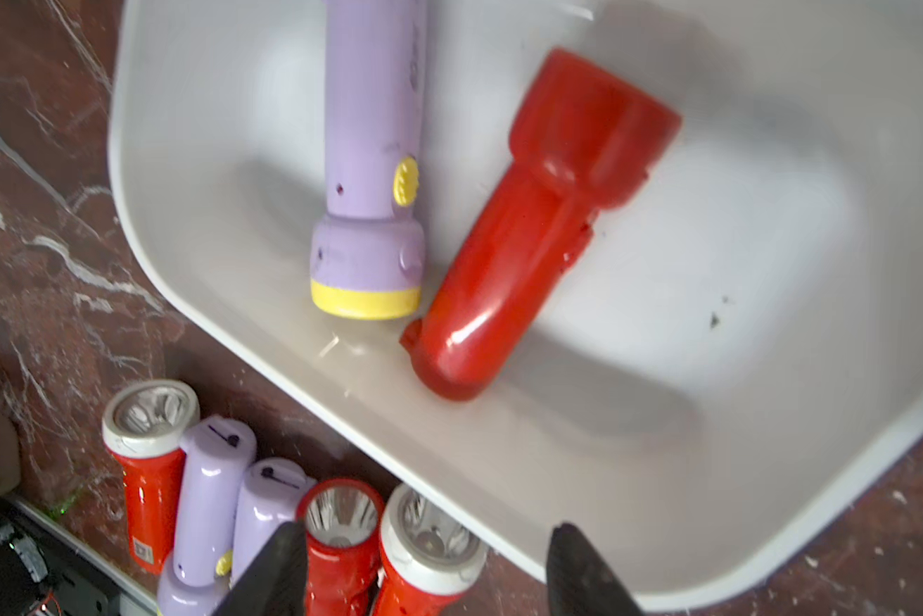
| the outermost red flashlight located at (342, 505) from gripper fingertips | 163 mm |
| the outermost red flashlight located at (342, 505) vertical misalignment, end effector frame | down by 118 mm |
